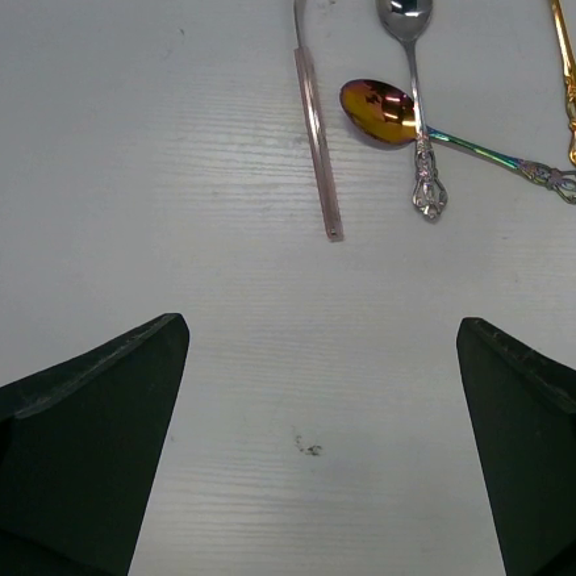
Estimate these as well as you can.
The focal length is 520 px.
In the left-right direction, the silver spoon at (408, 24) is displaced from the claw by four centimetres right.
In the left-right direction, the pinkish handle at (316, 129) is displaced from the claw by one centimetre left.
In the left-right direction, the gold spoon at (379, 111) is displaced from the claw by three centimetres right.
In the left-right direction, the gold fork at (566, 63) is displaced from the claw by fourteen centimetres right.
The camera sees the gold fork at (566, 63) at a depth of thirty-one centimetres.
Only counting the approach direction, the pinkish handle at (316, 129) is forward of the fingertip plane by eighteen centimetres.
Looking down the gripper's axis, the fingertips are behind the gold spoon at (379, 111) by eighteen centimetres.
